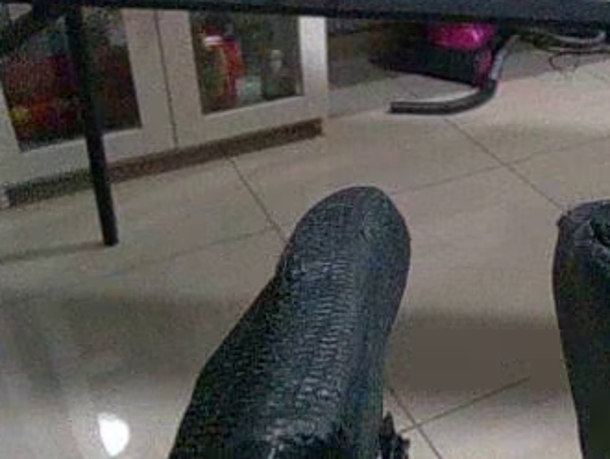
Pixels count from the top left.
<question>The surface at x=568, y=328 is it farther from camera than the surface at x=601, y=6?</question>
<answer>No.</answer>
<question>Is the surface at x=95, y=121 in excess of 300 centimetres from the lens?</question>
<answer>No.</answer>
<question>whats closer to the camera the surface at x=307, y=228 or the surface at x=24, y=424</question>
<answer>The closer one is the surface at x=307, y=228.</answer>
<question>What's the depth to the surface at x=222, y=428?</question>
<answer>Estimated at 6.4 centimetres.</answer>
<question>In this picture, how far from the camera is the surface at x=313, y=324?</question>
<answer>I'd estimate 6.9 centimetres.</answer>
